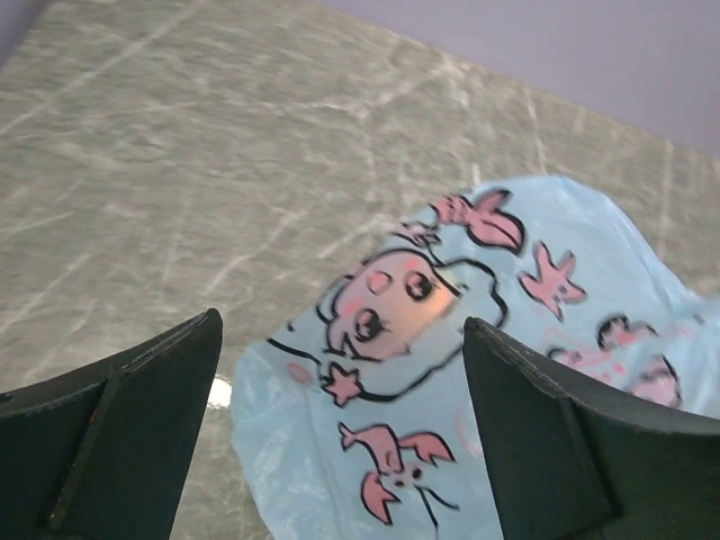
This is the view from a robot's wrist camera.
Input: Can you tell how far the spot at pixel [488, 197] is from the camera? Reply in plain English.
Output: The estimated depth of the spot at pixel [488, 197] from the camera is 35.6 centimetres.
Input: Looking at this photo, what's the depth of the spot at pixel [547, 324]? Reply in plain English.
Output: The spot at pixel [547, 324] is at a depth of 30.2 centimetres.
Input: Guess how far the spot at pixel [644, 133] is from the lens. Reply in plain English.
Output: The image puts the spot at pixel [644, 133] at a depth of 62.7 centimetres.
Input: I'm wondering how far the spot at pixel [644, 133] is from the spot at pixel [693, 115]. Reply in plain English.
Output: The distance separating the spot at pixel [693, 115] and the spot at pixel [644, 133] is roughly 5.9 centimetres.
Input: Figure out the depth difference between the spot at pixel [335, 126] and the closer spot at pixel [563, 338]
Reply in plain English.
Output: From the viewpoint, the spot at pixel [335, 126] is farther than the spot at pixel [563, 338] by approximately 16.4 centimetres.
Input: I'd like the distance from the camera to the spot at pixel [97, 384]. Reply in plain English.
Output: Judging by eye, the spot at pixel [97, 384] is 8.5 centimetres from the camera.
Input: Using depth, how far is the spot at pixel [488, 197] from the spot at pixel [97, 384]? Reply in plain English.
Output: As the crow flies, the spot at pixel [488, 197] to the spot at pixel [97, 384] is 32.3 centimetres.
